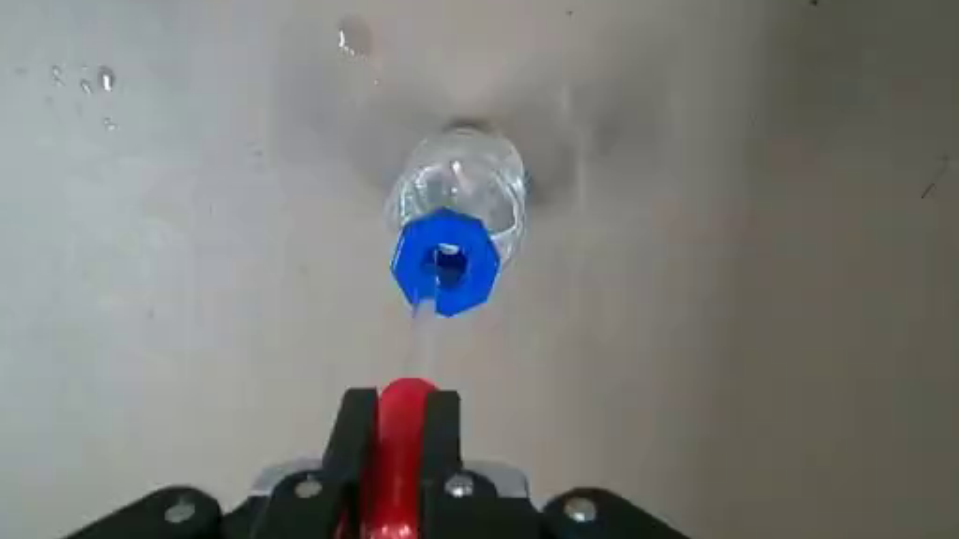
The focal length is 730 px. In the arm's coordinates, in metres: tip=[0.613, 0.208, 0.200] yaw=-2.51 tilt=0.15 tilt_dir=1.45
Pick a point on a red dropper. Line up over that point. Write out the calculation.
Red dropper: at (399, 438)
Where the gripper would land: (449, 270)
Error right in the picture ≈ 0.001 m
Error up in the picture ≈ 0.004 m
Picture right, in the arm's axes = (cos(yaw), sin(yaw)) = (cos(-2.51), sin(-2.51)) = (-0.807, -0.590)
Picture up, in the arm's axes = (-sin(yaw), cos(yaw)) = (0.590, -0.807)
Move = error right * picture right + error up * picture up = 0.001 * (-0.807, -0.590) + 0.004 * (0.590, -0.807) = (0.002, -0.004) m
Goal = tip + move = (0.613, 0.208) + (0.002, -0.004) = (0.615, 0.204) m
Length of the move = sqrt(0.002^2 + (-0.004)^2) = 0.004 m
Lined up already (within 0.02 m)? 0.004 < 0.02, so yes
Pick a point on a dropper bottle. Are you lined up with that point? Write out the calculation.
Dropper bottle: at (456, 210)
Where the gripper would land: (449, 270)
Error right in the picture ≈ 0.002 m
Error up in the picture ≈ 0.020 m
Picture right, in the arm's axes = (cos(yaw), sin(yaw)) = (cos(-2.51), sin(-2.51)) = (-0.807, -0.590)
Picture up, in the arm's axes = (-sin(yaw), cos(yaw)) = (0.590, -0.807)
Move = error right * picture right + error up * picture up = 0.002 * (-0.807, -0.590) + 0.020 * (0.590, -0.807) = (0.010, -0.017) m
Goal = tip + move = (0.613, 0.208) + (0.010, -0.017) = (0.623, 0.191) m
Length of the move = sqrt(0.010^2 + (-0.017)^2) = 0.01972 m
Lined up (within 0.02 m)? 0.01972 < 0.02, so yes
